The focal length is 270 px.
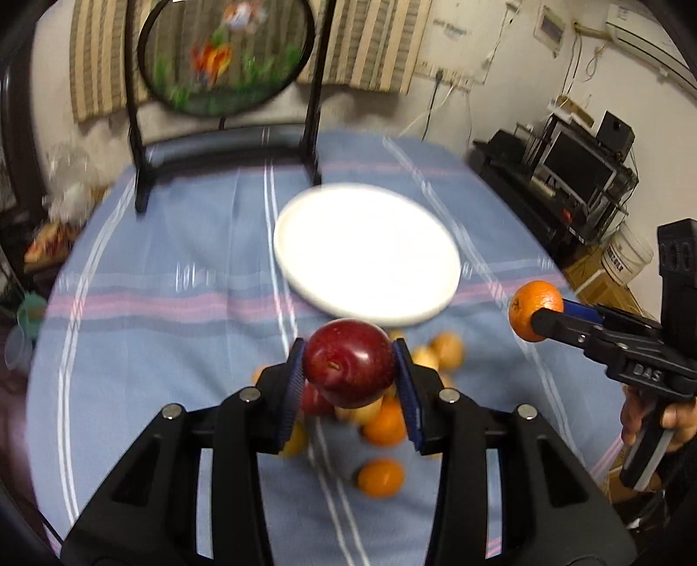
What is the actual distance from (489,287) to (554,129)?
4.731 ft

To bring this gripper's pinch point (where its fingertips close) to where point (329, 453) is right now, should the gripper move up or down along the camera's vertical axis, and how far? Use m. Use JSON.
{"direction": "down", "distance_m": 0.127}

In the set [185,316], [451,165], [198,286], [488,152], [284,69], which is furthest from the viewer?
[488,152]

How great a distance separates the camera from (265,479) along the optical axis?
17.6cm

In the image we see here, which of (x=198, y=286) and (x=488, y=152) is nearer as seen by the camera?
(x=198, y=286)

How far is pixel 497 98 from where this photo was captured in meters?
1.037

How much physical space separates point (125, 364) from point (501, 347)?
1.508 ft

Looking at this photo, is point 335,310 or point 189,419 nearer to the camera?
point 189,419

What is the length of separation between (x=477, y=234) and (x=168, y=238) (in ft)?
1.708

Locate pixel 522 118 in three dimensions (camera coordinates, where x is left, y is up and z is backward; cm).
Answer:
(-104.5, 94.4, -113.8)

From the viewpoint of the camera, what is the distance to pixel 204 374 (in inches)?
8.95

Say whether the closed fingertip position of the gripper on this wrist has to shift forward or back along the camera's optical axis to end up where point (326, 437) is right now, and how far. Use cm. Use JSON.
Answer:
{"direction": "forward", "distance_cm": 8.5}

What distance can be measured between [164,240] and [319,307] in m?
0.260

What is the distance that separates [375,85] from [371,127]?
280mm

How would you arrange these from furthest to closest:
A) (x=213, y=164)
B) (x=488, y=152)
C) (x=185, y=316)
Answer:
(x=488, y=152), (x=213, y=164), (x=185, y=316)

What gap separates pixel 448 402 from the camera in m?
0.070

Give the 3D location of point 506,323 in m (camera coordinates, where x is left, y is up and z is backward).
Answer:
(-0.228, -0.068, -0.332)

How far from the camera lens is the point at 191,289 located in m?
0.286

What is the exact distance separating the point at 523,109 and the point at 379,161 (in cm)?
131.7

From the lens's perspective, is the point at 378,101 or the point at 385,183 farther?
the point at 378,101

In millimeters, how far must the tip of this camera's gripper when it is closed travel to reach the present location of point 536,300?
130

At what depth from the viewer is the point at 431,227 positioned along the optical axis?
0.407 m

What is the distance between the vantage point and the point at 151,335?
235 mm

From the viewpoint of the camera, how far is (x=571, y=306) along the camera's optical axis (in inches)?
6.18

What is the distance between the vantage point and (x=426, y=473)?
0.648ft

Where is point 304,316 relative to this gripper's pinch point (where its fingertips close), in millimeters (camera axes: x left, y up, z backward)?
(48, -10, -164)

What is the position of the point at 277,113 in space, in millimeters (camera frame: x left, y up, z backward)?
(298, 686, -953)
